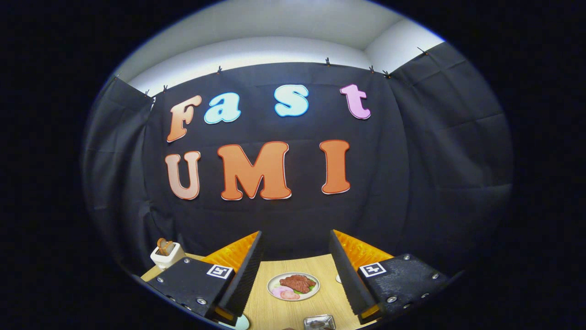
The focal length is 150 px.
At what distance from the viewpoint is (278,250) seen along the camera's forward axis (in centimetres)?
71.1

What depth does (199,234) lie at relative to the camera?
0.69m

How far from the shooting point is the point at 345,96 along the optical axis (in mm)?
727

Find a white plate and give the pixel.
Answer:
(271,287)

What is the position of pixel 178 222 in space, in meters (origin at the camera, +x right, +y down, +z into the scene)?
(-0.757, 0.378, 0.676)

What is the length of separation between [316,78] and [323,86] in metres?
0.09

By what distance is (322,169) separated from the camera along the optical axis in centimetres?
71.7

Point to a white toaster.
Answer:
(167, 254)

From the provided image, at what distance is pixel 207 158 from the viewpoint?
673mm

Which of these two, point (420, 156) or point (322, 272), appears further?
point (420, 156)

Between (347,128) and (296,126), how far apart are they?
267 mm

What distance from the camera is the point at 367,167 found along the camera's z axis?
0.74 meters

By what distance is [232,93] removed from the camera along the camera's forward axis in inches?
27.05

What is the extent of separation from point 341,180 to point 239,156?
0.52m

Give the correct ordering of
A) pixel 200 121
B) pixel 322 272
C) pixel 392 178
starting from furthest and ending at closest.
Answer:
pixel 392 178 → pixel 200 121 → pixel 322 272

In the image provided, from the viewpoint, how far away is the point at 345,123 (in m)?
0.72

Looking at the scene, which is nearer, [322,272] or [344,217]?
[322,272]

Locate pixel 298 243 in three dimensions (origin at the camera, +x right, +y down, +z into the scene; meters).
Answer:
(0.007, 0.444, 0.719)

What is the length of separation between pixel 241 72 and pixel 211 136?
515 millimetres

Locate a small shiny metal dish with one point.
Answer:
(319, 322)

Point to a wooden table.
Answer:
(320, 302)
